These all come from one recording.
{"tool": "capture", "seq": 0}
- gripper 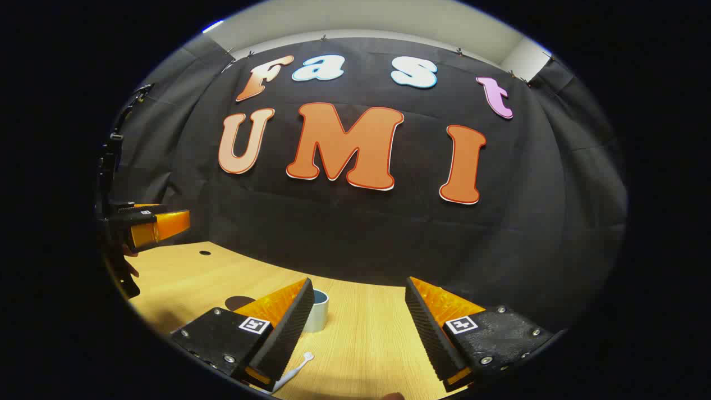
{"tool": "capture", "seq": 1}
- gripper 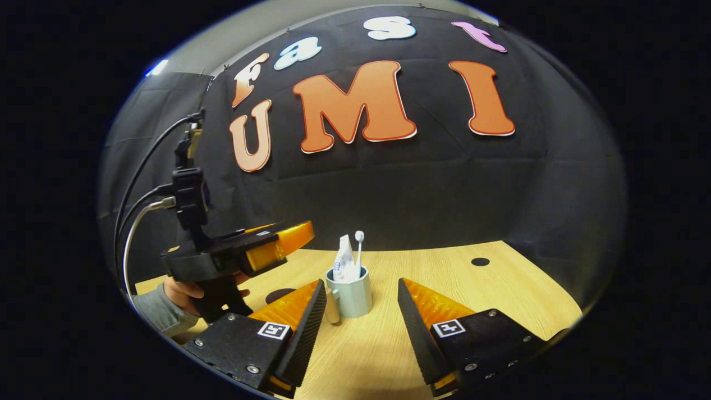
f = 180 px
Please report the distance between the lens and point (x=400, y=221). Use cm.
roughly 56.3 centimeters
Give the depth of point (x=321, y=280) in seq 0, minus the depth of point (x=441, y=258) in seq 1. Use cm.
16.4 centimeters
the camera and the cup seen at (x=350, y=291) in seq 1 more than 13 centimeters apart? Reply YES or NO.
YES
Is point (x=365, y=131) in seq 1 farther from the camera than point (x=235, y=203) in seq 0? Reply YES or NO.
NO
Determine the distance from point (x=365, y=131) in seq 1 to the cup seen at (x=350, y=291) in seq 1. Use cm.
roughly 46.4 centimeters
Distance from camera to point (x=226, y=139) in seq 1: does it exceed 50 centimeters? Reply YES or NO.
YES
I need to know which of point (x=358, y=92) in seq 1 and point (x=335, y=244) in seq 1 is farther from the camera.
point (x=335, y=244) in seq 1
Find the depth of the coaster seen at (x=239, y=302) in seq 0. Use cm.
roughly 35.6 centimeters
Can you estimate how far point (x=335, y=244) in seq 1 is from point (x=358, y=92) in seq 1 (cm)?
roughly 60.3 centimeters
